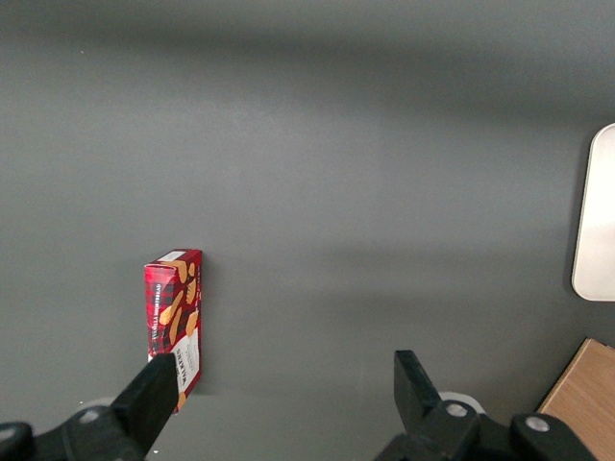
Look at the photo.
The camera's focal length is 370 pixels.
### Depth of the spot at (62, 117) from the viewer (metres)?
About 0.507 m

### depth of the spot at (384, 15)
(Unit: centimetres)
About 49.3 cm

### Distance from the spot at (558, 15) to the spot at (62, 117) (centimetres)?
About 68.6 cm

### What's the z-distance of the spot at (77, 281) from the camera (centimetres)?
About 53.6 cm

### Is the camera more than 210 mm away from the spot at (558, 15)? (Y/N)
Y

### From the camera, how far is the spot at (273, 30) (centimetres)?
About 49.4 cm

